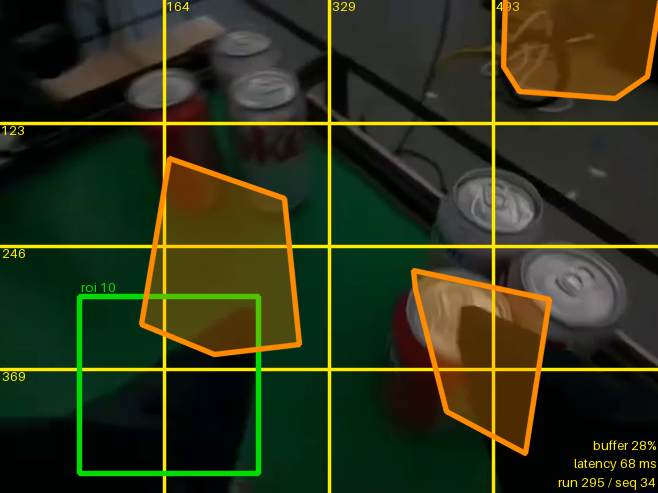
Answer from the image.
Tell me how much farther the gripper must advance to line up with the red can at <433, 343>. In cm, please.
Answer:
Around 10.3 cm
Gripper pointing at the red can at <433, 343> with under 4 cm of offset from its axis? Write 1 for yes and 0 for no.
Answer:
0
